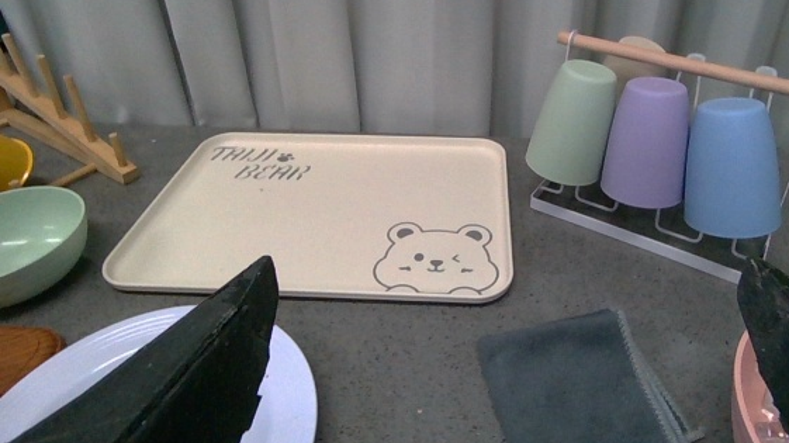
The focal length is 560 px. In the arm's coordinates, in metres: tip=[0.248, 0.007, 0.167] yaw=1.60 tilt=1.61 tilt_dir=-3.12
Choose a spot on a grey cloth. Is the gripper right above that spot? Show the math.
Grey cloth: at (577, 391)
Spot straight below the gripper: below the image
Offset right in the image ≈ 0.077 m
Offset up in the image ≈ 0.193 m
Image right, in the arm's axes = (cos(yaw), sin(yaw)) = (cos(1.60), sin(1.60)) = (-0.029, 1.000)
Image up, in the arm's axes = (-sin(yaw), cos(yaw)) = (-1.000, -0.029)
Move = offset right × image right + offset up × image up = 0.077 × (-0.029, 1.000) + 0.193 × (-1.000, -0.029) = (-0.195, 0.071) m
New position = tip + move = (0.248, 0.007) + (-0.195, 0.071) = (0.053, 0.078) m
Distance to move = √((-0.195)² + 0.071²) = 0.208 m
Lined up (within 0.02 m)? 0.208 ≥ 0.02, so no
